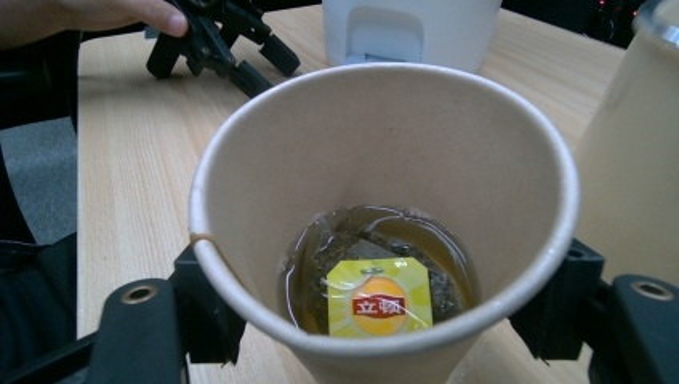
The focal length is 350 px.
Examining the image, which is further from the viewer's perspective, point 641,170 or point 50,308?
point 50,308

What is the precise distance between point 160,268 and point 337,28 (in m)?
0.265

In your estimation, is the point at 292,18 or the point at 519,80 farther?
the point at 292,18

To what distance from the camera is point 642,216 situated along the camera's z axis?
12.7 centimetres

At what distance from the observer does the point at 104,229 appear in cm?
21.3

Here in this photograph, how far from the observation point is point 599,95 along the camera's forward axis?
1.123 ft

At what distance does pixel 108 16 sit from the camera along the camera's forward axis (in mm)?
280

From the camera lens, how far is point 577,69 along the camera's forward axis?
0.387 meters

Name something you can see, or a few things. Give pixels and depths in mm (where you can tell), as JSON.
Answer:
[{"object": "yellow tag", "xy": [380, 308]}, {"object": "tan paper cup", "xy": [385, 184]}, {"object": "pale blue pedal bin", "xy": [409, 28], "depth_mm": 303}]

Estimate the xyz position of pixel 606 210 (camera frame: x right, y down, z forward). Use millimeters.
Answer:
(111, 8, 143)

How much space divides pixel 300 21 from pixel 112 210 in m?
0.387

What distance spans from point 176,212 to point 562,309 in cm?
21.6

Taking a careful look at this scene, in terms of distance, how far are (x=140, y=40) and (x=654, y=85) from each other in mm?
510

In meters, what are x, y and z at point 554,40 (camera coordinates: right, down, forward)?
(0.282, -0.197, 0.451)

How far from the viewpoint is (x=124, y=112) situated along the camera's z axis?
31.4cm

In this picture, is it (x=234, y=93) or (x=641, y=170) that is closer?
(x=641, y=170)

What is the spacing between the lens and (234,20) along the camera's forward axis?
0.330m

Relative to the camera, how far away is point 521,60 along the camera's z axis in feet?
1.324
